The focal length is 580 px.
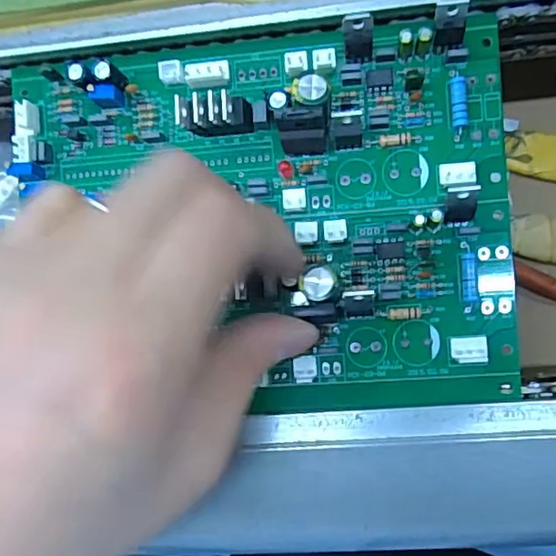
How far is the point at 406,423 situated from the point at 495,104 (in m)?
0.11

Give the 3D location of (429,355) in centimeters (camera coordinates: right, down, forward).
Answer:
(5.3, 2.7, 19.9)

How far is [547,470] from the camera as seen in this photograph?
0.18 m

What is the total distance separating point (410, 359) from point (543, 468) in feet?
0.18

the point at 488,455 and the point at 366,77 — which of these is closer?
the point at 488,455

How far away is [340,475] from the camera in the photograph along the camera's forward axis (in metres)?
0.19

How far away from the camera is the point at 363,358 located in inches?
7.99

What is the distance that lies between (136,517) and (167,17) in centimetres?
16.8

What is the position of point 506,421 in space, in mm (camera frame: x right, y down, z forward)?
(76, 48, 188)

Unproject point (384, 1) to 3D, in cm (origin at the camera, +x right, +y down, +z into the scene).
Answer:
(3.7, -9.6, 20.5)

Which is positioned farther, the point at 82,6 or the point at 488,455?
the point at 82,6

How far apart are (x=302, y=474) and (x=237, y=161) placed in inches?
4.45

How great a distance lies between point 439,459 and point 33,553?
12.2 cm

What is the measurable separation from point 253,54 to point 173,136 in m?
0.04

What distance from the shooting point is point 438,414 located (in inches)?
7.51

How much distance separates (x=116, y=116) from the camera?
21.9 cm

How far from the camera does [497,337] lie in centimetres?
19.6

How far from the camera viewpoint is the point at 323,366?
20.4cm

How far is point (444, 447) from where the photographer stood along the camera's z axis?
0.18 m

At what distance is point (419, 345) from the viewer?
0.20m
